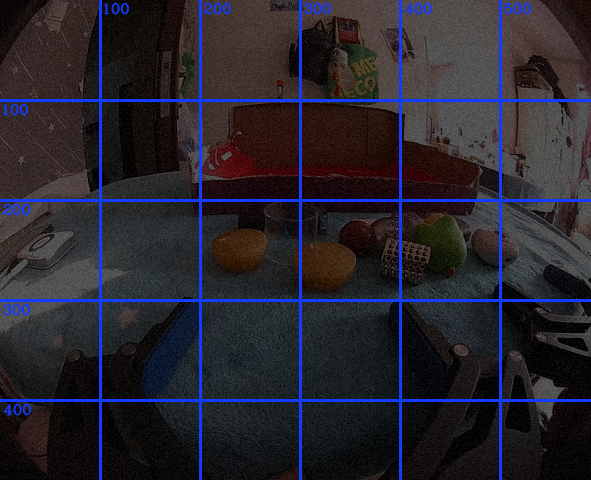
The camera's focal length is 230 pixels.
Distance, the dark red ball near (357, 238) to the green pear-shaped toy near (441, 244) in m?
0.061 meters
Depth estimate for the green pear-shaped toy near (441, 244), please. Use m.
0.130 meters
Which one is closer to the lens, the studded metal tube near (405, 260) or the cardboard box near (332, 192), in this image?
The studded metal tube
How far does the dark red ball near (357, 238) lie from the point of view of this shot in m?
0.153 meters
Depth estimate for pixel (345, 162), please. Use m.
0.457 meters
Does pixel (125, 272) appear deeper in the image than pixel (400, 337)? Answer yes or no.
Yes
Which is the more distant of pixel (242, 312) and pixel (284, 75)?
Pixel (284, 75)
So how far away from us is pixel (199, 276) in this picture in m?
0.136 meters
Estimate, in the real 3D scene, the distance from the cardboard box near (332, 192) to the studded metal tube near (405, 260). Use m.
0.114 meters
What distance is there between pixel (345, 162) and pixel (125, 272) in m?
0.440 meters
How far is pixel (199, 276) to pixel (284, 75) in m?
1.368 meters
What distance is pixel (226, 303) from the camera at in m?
0.115 meters
